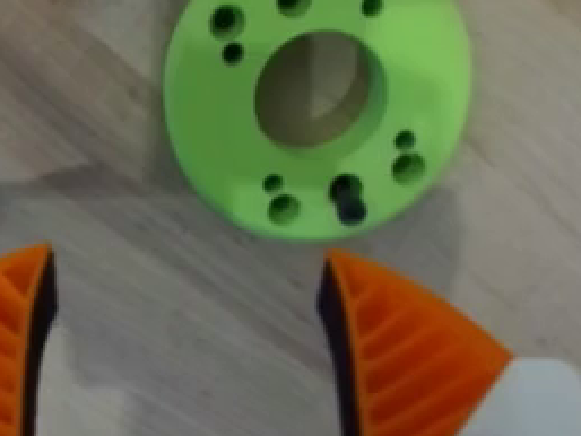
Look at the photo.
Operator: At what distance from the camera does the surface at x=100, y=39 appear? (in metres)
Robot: 0.246 metres
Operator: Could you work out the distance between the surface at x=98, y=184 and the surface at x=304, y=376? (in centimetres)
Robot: 10.1 centimetres
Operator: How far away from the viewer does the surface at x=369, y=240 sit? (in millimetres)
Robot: 283 millimetres
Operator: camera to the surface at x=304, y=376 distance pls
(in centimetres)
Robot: 29.7 centimetres
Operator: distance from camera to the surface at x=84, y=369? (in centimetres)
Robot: 28.2 centimetres
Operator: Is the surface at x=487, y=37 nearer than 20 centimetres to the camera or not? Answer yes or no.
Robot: no
